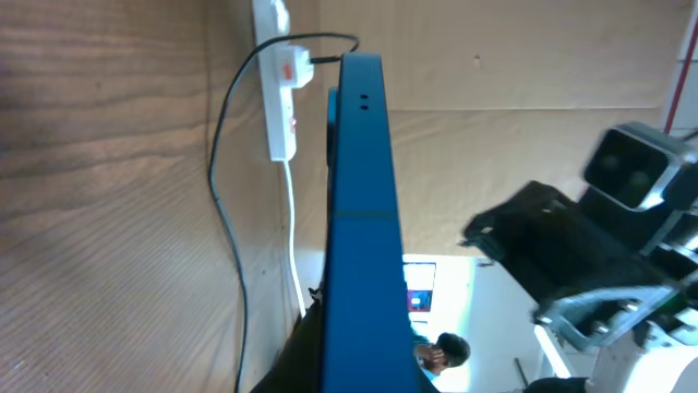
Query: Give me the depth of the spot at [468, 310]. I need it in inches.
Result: roughly 150.5 inches
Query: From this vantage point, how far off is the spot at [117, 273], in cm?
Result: roughly 21.8 centimetres
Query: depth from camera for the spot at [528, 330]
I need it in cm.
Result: roughly 380.7 centimetres
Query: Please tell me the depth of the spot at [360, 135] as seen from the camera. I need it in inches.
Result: roughly 3.6 inches
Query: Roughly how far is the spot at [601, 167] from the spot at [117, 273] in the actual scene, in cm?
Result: roughly 31.3 centimetres
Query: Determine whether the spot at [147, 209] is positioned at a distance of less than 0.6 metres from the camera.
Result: yes
